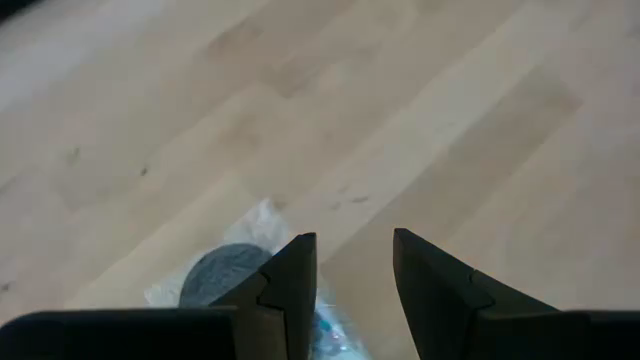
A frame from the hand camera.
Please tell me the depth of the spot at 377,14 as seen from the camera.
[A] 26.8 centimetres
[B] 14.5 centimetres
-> A
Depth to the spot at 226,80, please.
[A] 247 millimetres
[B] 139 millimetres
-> A
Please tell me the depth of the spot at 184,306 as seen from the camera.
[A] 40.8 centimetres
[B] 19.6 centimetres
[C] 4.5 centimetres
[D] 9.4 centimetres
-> B
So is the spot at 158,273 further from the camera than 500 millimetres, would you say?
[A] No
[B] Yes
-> A
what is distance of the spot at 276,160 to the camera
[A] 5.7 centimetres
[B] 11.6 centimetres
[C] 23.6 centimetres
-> C
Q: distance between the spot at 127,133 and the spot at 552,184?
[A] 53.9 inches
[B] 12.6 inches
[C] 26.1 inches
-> B
